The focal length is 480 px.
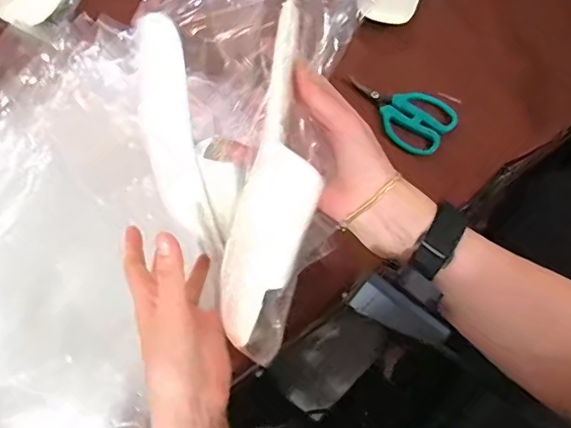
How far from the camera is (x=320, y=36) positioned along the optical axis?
350mm

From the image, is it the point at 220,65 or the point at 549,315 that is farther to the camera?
the point at 220,65

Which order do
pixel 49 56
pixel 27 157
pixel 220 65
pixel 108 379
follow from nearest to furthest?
1. pixel 220 65
2. pixel 108 379
3. pixel 27 157
4. pixel 49 56

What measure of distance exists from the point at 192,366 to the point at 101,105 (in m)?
0.354

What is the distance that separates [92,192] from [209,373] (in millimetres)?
282

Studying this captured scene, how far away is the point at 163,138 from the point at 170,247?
135 millimetres

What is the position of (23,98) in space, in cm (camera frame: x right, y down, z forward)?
(-30.2, -13.5, 55.8)

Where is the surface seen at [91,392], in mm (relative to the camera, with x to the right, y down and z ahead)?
(-180, 165, 462)

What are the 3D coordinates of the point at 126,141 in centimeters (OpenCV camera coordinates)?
(-18.1, -8.4, 54.8)

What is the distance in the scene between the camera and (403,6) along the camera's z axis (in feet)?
2.129

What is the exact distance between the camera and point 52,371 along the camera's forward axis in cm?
45.6

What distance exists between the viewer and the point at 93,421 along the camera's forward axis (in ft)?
1.497

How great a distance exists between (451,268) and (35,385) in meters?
0.382

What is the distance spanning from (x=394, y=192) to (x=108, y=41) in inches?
15.94

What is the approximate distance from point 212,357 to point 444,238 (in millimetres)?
188

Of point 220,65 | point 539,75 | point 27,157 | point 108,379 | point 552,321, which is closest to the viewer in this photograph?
point 552,321

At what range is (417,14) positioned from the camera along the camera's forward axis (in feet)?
2.143

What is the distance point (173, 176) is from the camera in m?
0.445

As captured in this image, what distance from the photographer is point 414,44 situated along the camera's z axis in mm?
649

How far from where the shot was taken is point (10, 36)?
58.8 cm

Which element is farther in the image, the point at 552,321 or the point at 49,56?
the point at 49,56

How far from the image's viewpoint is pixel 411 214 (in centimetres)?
34.9

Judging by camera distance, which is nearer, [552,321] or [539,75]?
[552,321]
